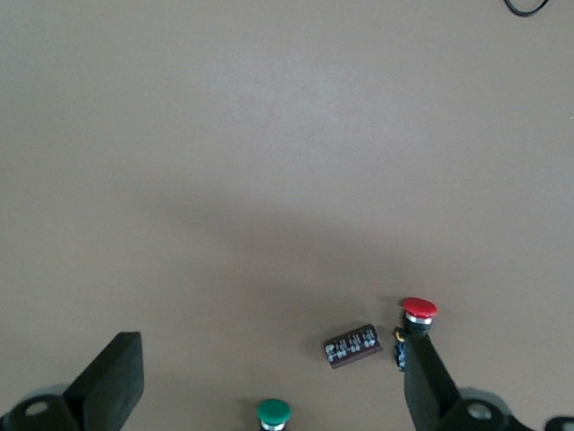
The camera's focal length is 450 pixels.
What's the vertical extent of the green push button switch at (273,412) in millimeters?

34

